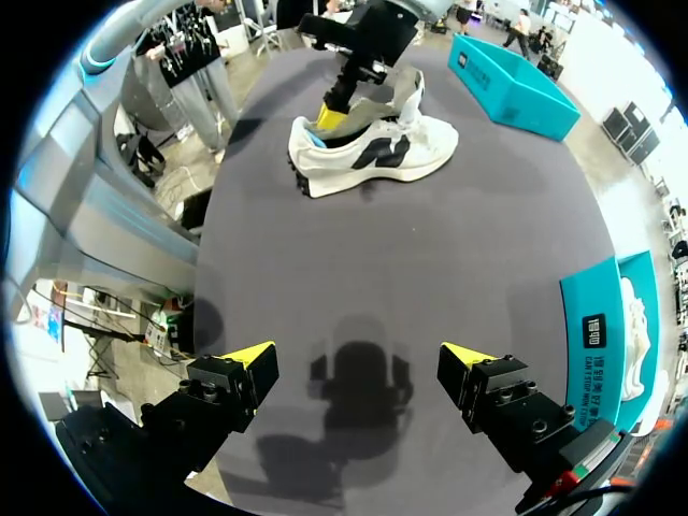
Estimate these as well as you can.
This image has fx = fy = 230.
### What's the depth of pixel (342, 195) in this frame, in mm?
Roughly 349 millimetres.

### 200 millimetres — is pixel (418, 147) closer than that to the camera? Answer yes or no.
No

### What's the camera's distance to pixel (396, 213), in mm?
The depth is 337 millimetres.

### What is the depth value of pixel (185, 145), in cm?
151.5 centimetres from the camera.

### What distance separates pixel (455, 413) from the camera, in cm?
It's 24.8 centimetres away.

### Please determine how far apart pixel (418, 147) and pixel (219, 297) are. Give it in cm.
Close to 38.6 centimetres.

